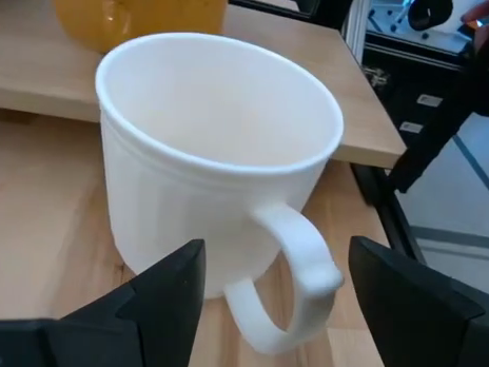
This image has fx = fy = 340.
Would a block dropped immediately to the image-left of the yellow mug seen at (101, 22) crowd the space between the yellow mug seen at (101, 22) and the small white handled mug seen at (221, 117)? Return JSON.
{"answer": "no"}

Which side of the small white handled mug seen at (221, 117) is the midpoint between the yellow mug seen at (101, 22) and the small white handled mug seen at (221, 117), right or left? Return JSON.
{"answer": "left"}

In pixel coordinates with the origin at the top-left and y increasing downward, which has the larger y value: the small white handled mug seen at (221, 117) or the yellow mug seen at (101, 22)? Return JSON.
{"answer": "the small white handled mug"}

